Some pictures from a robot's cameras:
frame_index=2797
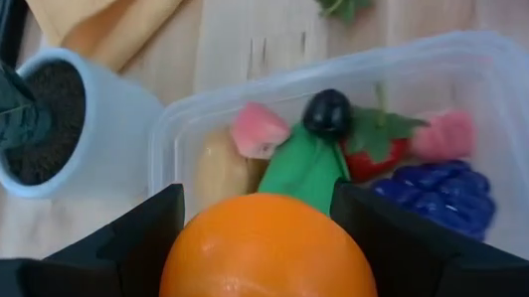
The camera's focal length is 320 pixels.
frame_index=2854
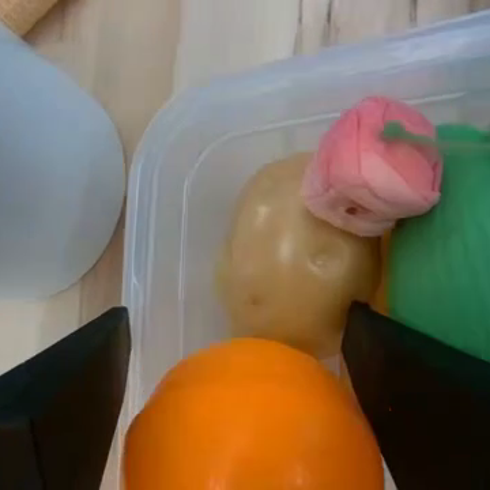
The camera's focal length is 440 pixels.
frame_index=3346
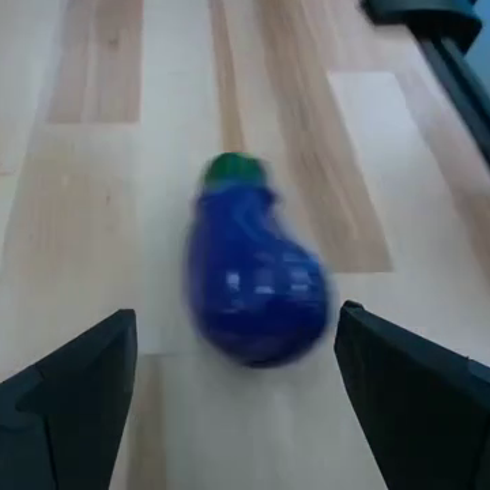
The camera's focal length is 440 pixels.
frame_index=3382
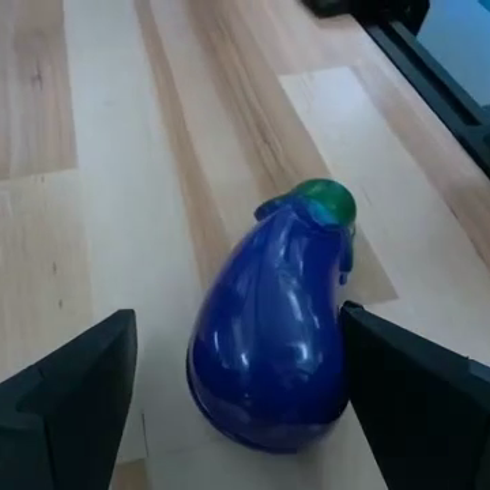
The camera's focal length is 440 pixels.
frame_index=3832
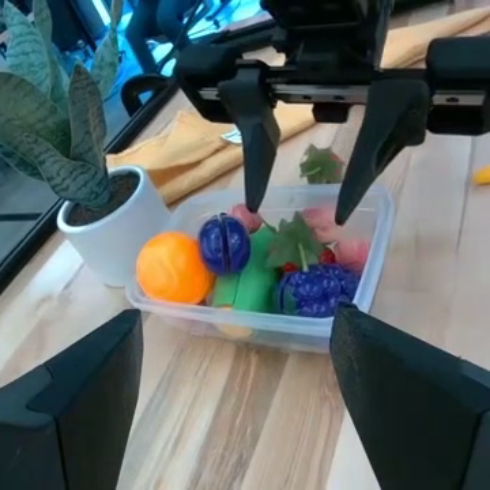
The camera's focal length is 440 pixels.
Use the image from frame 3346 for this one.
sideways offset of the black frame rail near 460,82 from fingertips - 4.6 inches right.
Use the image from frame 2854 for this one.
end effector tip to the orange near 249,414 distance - 1.4 inches.
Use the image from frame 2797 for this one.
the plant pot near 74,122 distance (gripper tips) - 5.1 inches.
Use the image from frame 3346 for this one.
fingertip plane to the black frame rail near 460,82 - 5.0 inches.
